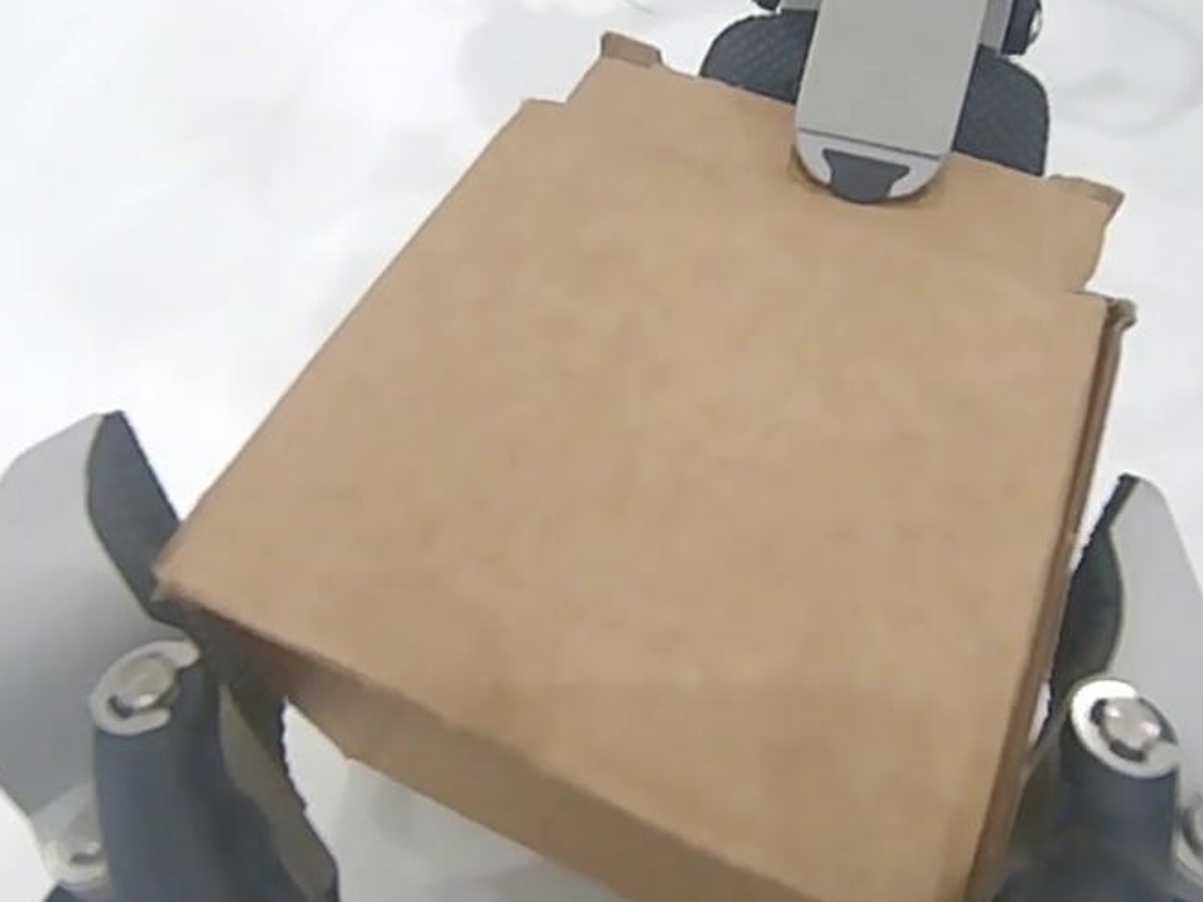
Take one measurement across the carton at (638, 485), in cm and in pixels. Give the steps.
Actual size ≈ 8.6 cm
Edge pixels: (296, 379), (1058, 615)
Size in pixels = √((1058 - 296)² + (615 - 379)²) = 798 px
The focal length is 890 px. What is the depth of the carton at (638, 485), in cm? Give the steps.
Depth = focal length × actual size / size in pixels = 890 × 8.6 / 798 = 9.6 cm
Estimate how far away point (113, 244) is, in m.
0.211
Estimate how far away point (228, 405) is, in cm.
18.9
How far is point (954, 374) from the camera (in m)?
0.103
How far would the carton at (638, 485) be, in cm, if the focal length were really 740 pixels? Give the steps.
Depth = focal length × actual size / size in pixels = 740 × 8.6 / 798 = 8.0 cm
